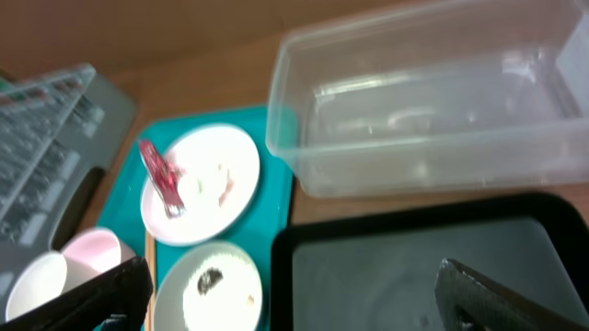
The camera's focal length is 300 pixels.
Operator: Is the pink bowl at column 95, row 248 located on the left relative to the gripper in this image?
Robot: yes
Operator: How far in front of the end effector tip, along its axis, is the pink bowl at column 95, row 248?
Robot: 0.247 meters
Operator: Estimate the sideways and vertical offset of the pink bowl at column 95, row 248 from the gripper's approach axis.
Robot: left: 0.272 meters and down: 0.203 meters
